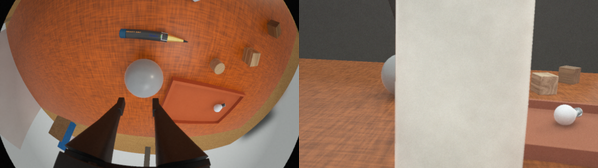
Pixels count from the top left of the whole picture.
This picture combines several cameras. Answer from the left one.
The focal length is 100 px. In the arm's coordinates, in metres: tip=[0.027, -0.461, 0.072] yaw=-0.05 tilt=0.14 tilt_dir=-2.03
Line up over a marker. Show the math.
Marker: pixel (149, 35)
Going straight down, the gripper lands at: (143, 73)
Offset right in the image ≈ 0.004 m
Offset up in the image ≈ 0.045 m
Image right, in the arm's axes = (cos(yaw), sin(yaw)) = (cos(-0.05), sin(-0.05)) = (0.999, -0.050)
Image up, in the arm's axes = (-sin(yaw), cos(yaw)) = (0.050, 0.999)
Move = offset right × image right + offset up × image up = 0.004 × (0.999, -0.050) + 0.045 × (0.050, 0.999) = (0.006, 0.045) m
Target = tip + move = (0.027, -0.461) + (0.006, 0.045) = (0.033, -0.416) m
Distance to move = √(0.006² + 0.045²) = 0.045 m
Lined up already (within 0.02 m)? 0.045 ≥ 0.02, so no
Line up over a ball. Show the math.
Ball: pixel (143, 78)
Going straight down, the gripper lands at: (143, 73)
Offset right in the image ≈ 0.000 m
Offset up in the image ≈ -0.004 m
Image right, in the arm's axes = (cos(yaw), sin(yaw)) = (cos(-0.05), sin(-0.05)) = (0.999, -0.050)
Image up, in the arm's axes = (-sin(yaw), cos(yaw)) = (0.050, 0.999)
Move = offset right × image right + offset up × image up = 0.000 × (0.999, -0.050) + (-0.004) × (0.050, 0.999) = (0.000, -0.004) m
Target = tip + move = (0.027, -0.461) + (0.000, -0.004) = (0.027, -0.465) m
Distance to move = √(0.000² + (-0.004)²) = 0.004 m
Lined up already (within 0.02 m)? 0.004 < 0.02, so yes
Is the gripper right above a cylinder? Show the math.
Cylinder: pixel (217, 66)
Going straight down, the gripper lands at: (143, 73)
Offset right in the image ≈ 0.133 m
Offset up in the image ≈ 0.008 m
Image right, in the arm's axes = (cos(yaw), sin(yaw)) = (cos(-0.05), sin(-0.05)) = (0.999, -0.050)
Image up, in the arm's axes = (-sin(yaw), cos(yaw)) = (0.050, 0.999)
Move = offset right × image right + offset up × image up = 0.133 × (0.999, -0.050) + 0.008 × (0.050, 0.999) = (0.133, 0.001) m
Target = tip + move = (0.027, -0.461) + (0.133, 0.001) = (0.160, -0.460) m
Distance to move = √(0.133² + 0.001²) = 0.133 m
Lined up (within 0.02 m)? 0.133 ≥ 0.02, so no
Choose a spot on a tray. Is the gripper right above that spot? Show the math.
Tray: pixel (199, 101)
Going straight down, the gripper lands at: (143, 73)
Offset right in the image ≈ 0.143 m
Offset up in the image ≈ -0.116 m
Image right, in the arm's axes = (cos(yaw), sin(yaw)) = (cos(-0.05), sin(-0.05)) = (0.999, -0.050)
Image up, in the arm's axes = (-sin(yaw), cos(yaw)) = (0.050, 0.999)
Move = offset right × image right + offset up × image up = 0.143 × (0.999, -0.050) + (-0.116) × (0.050, 0.999) = (0.137, -0.123) m
Target = tip + move = (0.027, -0.461) + (0.137, -0.123) = (0.164, -0.584) m
Distance to move = √(0.137² + (-0.123)²) = 0.184 m
Lined up (within 0.02 m)? 0.184 ≥ 0.02, so no
